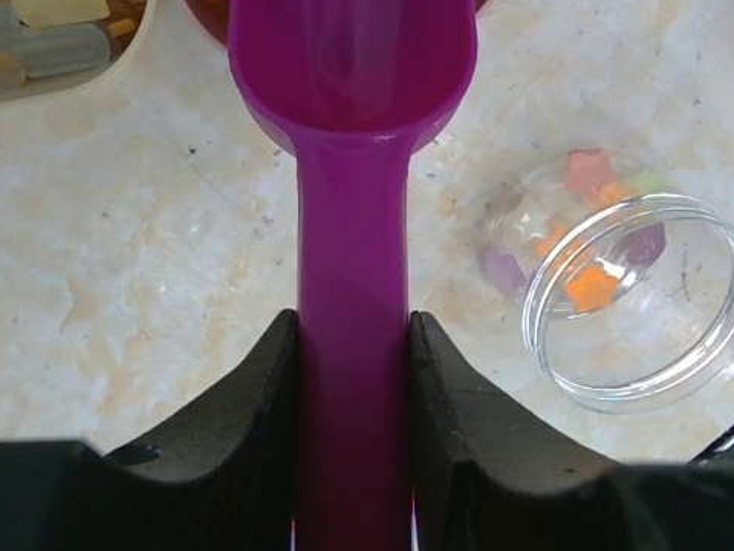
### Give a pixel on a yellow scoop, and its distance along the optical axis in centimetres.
I can't answer that: there isn't a yellow scoop in the photo.

### Next, the distance between the point at column 552, row 406 and the point at column 513, row 89. In centimetres, please.
Roughly 16.1 centimetres.

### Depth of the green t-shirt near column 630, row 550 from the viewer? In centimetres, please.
I can't see the green t-shirt here.

### Is there a purple scoop in view? True or false?
true

### The point at column 298, row 527 and the point at column 149, row 326: how much farther off is the second one? In centimetres, please.
About 15.9 centimetres.

